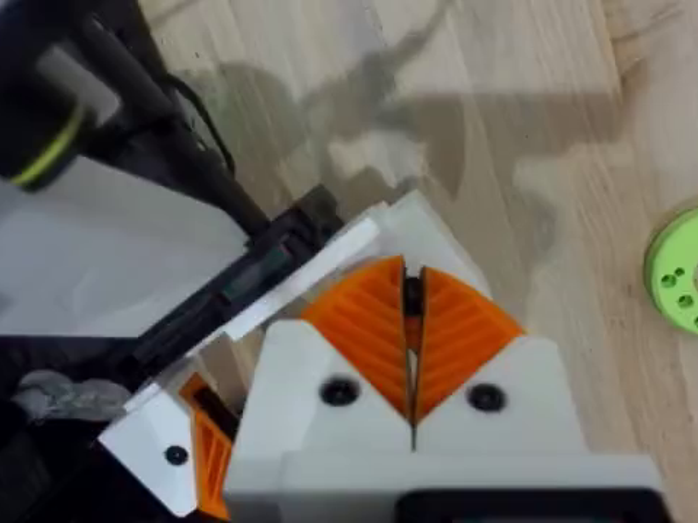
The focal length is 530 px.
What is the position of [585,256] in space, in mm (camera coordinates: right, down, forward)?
(167, -4, 362)

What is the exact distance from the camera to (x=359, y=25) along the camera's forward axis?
35.1 centimetres

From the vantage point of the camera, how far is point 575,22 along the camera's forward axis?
0.327m

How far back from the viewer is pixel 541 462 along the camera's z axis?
0.344ft

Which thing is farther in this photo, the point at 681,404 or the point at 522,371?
the point at 681,404

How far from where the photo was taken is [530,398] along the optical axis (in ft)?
0.426

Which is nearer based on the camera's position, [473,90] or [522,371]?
[522,371]

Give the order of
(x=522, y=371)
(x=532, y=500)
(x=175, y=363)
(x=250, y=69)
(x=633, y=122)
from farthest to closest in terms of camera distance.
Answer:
(x=250, y=69) → (x=633, y=122) → (x=175, y=363) → (x=522, y=371) → (x=532, y=500)

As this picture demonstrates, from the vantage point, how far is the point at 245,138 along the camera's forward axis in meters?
0.384

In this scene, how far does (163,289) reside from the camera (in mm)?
178

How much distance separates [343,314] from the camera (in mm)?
170

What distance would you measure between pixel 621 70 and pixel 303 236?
0.265 metres

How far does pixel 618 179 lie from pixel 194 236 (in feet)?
0.966

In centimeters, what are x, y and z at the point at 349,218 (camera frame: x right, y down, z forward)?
(0.1, -3.1, 38.6)

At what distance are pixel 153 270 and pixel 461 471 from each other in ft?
0.356

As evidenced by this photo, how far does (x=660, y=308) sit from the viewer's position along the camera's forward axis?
346 mm

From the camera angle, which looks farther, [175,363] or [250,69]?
[250,69]

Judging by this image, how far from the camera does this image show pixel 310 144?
1.235 feet

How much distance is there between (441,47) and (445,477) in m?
0.308

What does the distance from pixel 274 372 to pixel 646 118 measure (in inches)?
12.30

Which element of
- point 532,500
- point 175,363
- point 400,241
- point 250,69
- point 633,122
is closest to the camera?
point 532,500

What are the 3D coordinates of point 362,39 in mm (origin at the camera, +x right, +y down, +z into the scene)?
(10, -148, 353)

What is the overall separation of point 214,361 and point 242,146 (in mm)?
170
